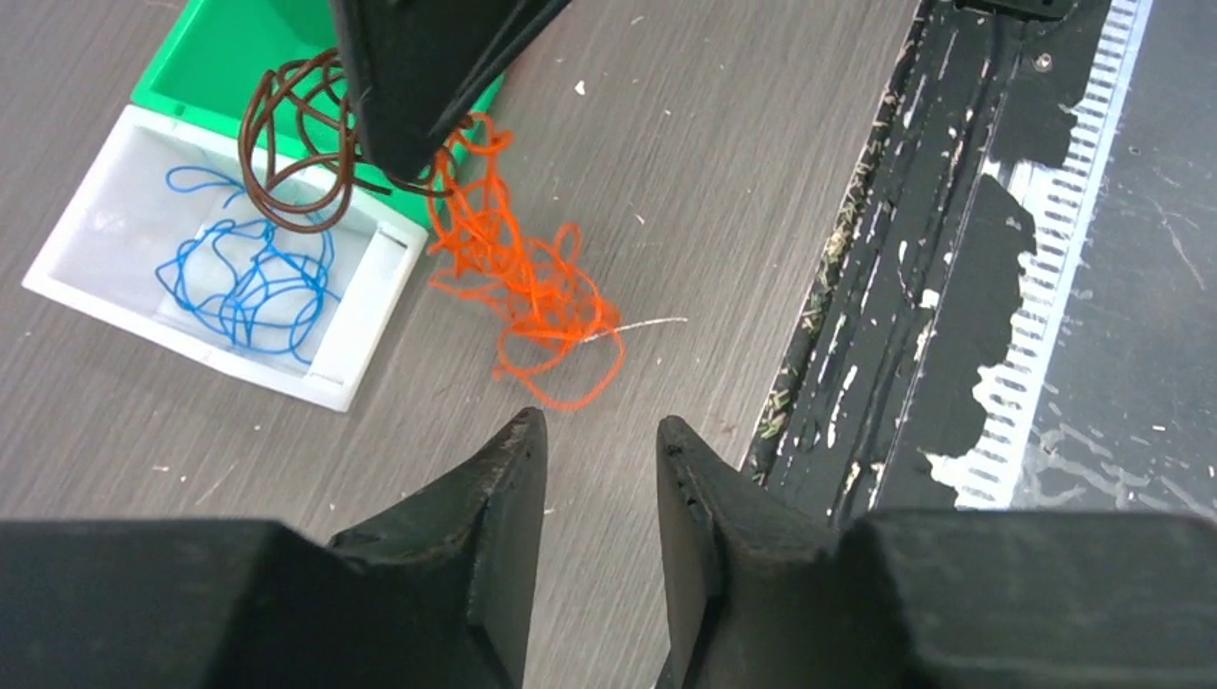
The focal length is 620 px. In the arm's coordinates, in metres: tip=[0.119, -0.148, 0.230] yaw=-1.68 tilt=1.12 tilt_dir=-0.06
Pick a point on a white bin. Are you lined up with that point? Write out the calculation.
White bin: at (359, 323)
Spot straight below the gripper: (637, 472)
Gap right in the picture ≈ -0.159 m
Gap up in the picture ≈ 0.083 m
Picture right, in the arm's axes = (cos(yaw), sin(yaw)) = (cos(-1.68), sin(-1.68)) = (-0.109, -0.994)
Picture up, in the arm's axes = (-sin(yaw), cos(yaw)) = (0.994, -0.109)
Move = gap right × picture right + gap up × picture up = -0.159 × (-0.109, -0.994) + 0.083 × (0.994, -0.109) = (0.100, 0.149) m
New position = tip + move = (0.119, -0.148) + (0.100, 0.149) = (0.219, 0.001) m
Distance to move = √(0.100² + 0.149²) = 0.179 m
Lined up (within 0.02 m)? 0.179 ≥ 0.02, so no
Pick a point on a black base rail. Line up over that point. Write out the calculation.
Black base rail: at (947, 259)
Spot straight below the gripper: (637, 472)
Gap right in the picture ≈ 0.190 m
Gap up in the picture ≈ 0.126 m
Picture right, in the arm's axes = (cos(yaw), sin(yaw)) = (cos(-1.68), sin(-1.68)) = (-0.109, -0.994)
Picture up, in the arm's axes = (-sin(yaw), cos(yaw)) = (0.994, -0.109)
Move = gap right × picture right + gap up × picture up = 0.190 × (-0.109, -0.994) + 0.126 × (0.994, -0.109) = (0.105, -0.203) m
New position = tip + move = (0.119, -0.148) + (0.105, -0.203) = (0.224, -0.351) m
Distance to move = √(0.105² + (-0.203)²) = 0.229 m
Already lined up (within 0.02 m)? 0.229 ≥ 0.02, so no
